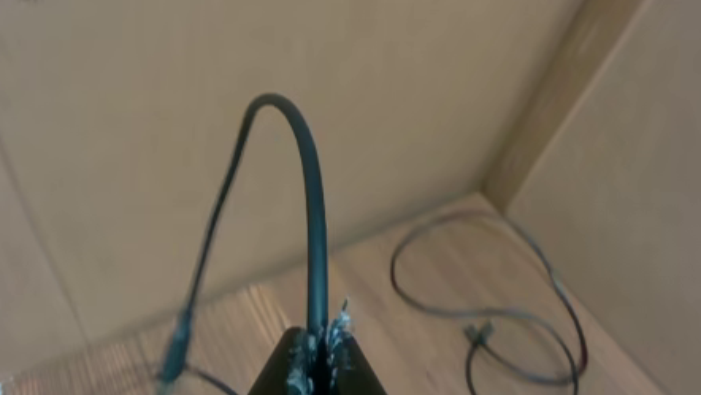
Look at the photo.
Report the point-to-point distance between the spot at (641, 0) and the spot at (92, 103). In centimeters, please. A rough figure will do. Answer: about 55 centimeters
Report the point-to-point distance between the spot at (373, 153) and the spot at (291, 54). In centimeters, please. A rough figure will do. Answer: about 21 centimeters
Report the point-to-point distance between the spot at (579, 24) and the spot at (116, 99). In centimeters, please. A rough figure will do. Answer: about 53 centimeters
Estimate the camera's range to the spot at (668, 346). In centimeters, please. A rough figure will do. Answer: about 64 centimeters
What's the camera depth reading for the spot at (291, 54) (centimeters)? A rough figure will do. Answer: about 43 centimeters
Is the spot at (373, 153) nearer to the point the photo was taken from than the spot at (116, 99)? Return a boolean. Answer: false
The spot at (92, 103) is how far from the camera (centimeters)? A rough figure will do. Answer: about 37 centimeters
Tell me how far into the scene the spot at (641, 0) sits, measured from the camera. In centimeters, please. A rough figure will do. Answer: about 55 centimeters
